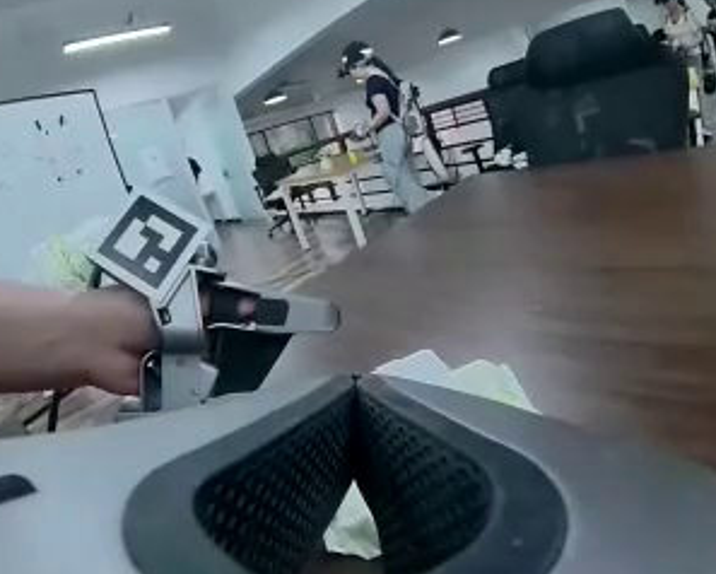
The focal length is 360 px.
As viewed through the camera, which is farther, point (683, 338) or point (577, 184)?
point (577, 184)

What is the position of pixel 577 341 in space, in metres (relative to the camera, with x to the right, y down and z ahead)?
(0.236, 0.067, 0.367)

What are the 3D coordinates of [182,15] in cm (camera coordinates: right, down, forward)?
(-255.0, -367.0, 389.0)

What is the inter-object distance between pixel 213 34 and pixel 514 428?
6017mm

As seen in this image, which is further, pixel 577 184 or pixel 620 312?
pixel 577 184

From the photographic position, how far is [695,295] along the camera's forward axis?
12.94 inches

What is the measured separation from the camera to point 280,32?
3663mm

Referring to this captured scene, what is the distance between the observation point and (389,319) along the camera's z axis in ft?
1.821

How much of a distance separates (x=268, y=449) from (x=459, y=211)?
0.880 meters

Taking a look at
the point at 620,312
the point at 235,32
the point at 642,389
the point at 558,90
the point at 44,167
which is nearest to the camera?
the point at 642,389

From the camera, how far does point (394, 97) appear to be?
242.4 centimetres

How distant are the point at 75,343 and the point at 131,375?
0.044 meters

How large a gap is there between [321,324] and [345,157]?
9.602 feet

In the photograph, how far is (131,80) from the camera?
3814mm

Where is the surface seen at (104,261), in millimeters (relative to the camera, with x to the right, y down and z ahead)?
(-166, -10, 213)

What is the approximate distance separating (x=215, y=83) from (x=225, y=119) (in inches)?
24.47

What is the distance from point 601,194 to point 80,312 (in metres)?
0.841

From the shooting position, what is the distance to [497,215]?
30.32 inches

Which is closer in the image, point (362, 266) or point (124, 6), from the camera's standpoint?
point (362, 266)

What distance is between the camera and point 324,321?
11.81 inches

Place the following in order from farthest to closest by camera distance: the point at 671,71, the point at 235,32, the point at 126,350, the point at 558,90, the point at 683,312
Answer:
the point at 235,32 → the point at 558,90 → the point at 671,71 → the point at 683,312 → the point at 126,350

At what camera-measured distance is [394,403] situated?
98 mm

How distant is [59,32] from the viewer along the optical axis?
2944mm
